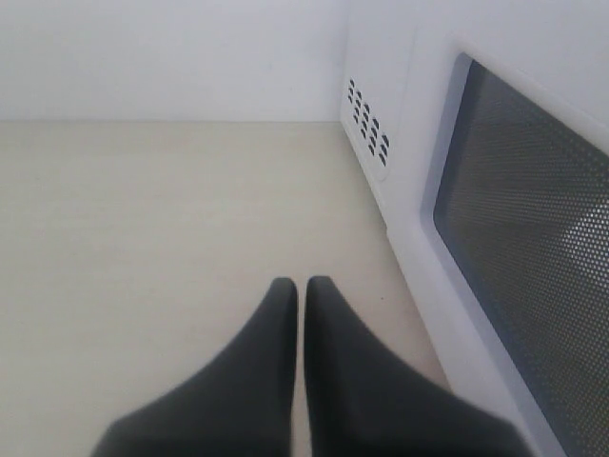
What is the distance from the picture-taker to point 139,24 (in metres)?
0.539

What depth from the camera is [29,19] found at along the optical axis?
526mm

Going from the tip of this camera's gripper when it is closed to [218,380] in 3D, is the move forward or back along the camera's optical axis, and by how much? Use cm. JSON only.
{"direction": "back", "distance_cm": 5.0}

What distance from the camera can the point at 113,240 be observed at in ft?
1.327

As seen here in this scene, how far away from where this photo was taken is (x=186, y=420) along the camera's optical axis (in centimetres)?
5.6

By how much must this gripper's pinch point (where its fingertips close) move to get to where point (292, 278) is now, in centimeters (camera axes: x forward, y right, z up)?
(25.2, -1.0, -2.5)

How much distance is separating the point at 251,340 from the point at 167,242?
0.338m

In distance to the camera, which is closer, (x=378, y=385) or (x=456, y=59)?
(x=378, y=385)

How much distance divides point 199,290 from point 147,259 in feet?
0.196

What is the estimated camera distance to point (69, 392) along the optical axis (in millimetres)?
282

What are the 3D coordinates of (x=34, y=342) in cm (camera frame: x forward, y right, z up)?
(31.2, -17.7, -8.9)

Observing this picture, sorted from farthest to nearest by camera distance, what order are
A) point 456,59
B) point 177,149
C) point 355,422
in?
point 177,149, point 456,59, point 355,422

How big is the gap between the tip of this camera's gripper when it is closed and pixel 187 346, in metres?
0.217

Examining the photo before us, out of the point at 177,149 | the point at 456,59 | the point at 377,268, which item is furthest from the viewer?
the point at 177,149

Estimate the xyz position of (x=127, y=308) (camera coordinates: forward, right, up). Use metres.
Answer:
(0.339, -0.126, -0.073)

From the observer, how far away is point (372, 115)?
0.455 metres

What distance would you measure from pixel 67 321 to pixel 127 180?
0.194 metres

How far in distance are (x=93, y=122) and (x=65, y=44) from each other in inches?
3.94

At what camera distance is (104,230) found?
0.416 metres

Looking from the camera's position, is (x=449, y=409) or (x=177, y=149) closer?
(x=449, y=409)

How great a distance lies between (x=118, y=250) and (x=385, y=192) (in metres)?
0.235

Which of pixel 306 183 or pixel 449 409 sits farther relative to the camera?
pixel 306 183

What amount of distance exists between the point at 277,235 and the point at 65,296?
172 millimetres

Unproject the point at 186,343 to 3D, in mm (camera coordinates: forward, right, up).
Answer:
(314, -78, -91)

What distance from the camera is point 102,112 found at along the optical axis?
1.964ft

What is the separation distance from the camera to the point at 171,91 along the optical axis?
0.587 metres

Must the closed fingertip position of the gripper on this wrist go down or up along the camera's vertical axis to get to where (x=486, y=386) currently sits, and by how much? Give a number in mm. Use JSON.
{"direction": "down", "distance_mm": 66}
